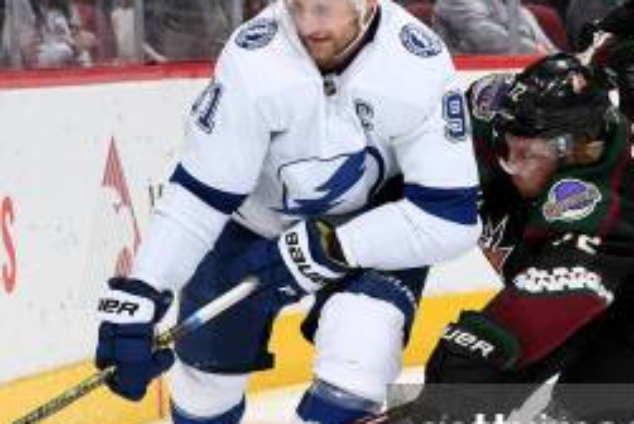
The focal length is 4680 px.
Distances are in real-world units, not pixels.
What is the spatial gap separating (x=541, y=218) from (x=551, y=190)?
6 cm

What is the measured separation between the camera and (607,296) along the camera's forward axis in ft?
25.5

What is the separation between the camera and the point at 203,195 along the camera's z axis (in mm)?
7879

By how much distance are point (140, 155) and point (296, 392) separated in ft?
3.97

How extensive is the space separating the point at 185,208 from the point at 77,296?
3.40 m

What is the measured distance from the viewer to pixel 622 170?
7976 mm

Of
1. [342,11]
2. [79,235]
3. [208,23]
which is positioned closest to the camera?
[342,11]

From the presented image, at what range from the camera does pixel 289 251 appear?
773 centimetres

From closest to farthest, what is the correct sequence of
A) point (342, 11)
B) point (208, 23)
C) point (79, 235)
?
1. point (342, 11)
2. point (79, 235)
3. point (208, 23)

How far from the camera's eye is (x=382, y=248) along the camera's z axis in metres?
7.66

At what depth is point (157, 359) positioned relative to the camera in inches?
303

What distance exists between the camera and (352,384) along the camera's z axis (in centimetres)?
767

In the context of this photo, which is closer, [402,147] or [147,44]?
[402,147]

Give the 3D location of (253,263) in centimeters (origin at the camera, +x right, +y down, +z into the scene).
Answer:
(-11, 9, 824)

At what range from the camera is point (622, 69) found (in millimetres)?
10170

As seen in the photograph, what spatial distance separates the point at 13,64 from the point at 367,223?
388cm

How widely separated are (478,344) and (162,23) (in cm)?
543

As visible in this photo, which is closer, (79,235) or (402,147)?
(402,147)

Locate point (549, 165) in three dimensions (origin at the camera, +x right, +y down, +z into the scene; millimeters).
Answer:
(391, -79, 7882)

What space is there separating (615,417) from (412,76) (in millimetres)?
823

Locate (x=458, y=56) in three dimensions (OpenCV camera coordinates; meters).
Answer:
(0.43, -0.47, 14.30)

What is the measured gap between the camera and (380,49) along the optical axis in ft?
25.4

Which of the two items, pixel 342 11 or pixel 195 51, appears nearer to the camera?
pixel 342 11
